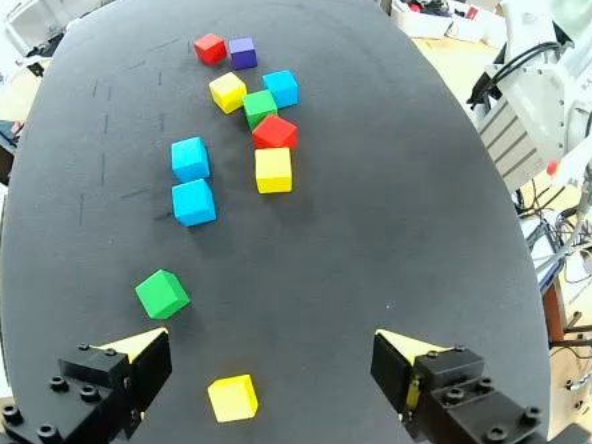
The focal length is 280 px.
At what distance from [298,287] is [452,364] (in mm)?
175

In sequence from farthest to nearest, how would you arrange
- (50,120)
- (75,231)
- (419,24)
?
1. (419,24)
2. (50,120)
3. (75,231)

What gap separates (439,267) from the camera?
0.794 feet

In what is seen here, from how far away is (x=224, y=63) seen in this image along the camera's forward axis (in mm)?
326

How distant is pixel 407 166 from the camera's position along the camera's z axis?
27.7 cm

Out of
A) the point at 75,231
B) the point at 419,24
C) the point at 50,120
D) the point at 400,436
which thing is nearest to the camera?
the point at 400,436

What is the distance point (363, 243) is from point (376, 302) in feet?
0.177

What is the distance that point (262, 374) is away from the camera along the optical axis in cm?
21.0

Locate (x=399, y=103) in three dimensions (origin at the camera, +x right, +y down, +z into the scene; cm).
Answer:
(12.8, -14.4, 30.6)

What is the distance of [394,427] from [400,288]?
0.131m

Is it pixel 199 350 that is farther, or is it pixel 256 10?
pixel 256 10

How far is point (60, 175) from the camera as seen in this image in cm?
27.0

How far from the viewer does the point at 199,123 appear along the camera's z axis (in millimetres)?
290

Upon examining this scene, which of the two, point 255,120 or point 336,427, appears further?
point 255,120

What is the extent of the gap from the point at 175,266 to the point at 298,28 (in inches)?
14.71

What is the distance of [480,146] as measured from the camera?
291 mm

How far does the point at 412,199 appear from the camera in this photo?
26.4cm

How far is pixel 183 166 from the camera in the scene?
0.784 feet

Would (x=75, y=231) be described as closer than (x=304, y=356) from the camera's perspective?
No

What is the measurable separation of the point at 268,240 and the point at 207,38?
28.6 centimetres

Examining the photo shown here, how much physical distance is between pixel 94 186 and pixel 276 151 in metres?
0.219

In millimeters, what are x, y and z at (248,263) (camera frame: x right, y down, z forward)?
(-41, 36, 241)

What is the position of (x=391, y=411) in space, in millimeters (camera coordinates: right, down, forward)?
(89, 166, 198)
